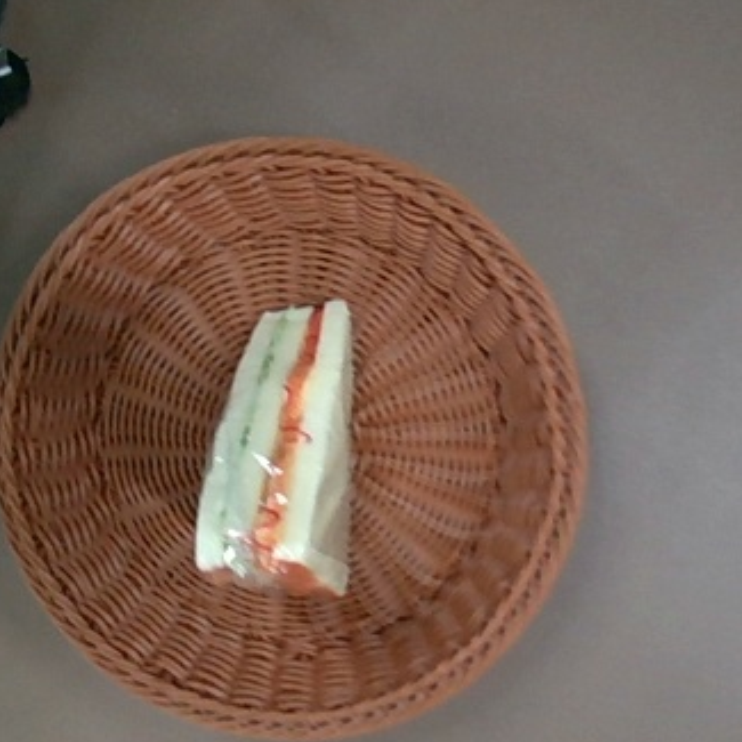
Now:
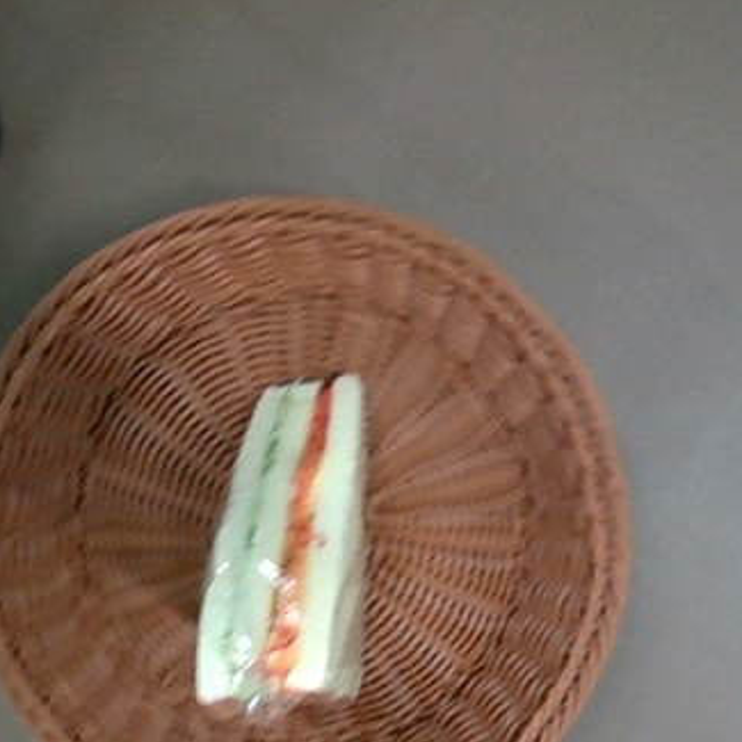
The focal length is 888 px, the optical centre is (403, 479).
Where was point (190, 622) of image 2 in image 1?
[194, 517]
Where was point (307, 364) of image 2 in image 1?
[302, 292]
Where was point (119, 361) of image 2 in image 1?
[134, 289]
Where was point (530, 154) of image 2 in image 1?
[507, 102]
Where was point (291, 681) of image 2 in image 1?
[277, 552]
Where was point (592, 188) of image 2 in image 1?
[562, 134]
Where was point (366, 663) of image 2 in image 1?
[352, 564]
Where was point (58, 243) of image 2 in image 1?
[80, 183]
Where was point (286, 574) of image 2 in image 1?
[275, 465]
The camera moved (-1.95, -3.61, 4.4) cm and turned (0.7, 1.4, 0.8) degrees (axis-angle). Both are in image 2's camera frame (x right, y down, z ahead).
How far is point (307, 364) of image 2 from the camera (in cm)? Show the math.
In image 1: (302, 292)
Lens distortion: small
With the camera's turn undone = (302, 292) rotated by (-0.7, -1.4, -0.8) degrees = (278, 304)
Shift in y = 304 - 364 = -60 px
Pixels from centre = 304 - 479 = -175 px
Depth = (focal length * move down - pixels from centre * move ahead) / shift = (888 * (-3.61) - (-175) * 4.4) / (-60) = (-3205.68 - (-770)) / (-60) = -2435.68 / (-60) = 40.6 cm
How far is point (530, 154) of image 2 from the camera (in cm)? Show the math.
In image 1: (507, 102)
Lens distortion: small
With the camera's turn undone = (507, 102) rotated by (-0.7, -1.4, -0.8) degrees = (479, 114)
Shift in x = 479 - 530 = -51 px
Pixels from centre = 479 - 403 = 76 px
Depth = (focal length * move right - pixels from centre * move ahead) / shift = (888 * (-1.95) - 76 * 4.4) / (-51) = (-1731.6 - 334.4) / (-51) = -2066 / (-51) = 40.5 cm
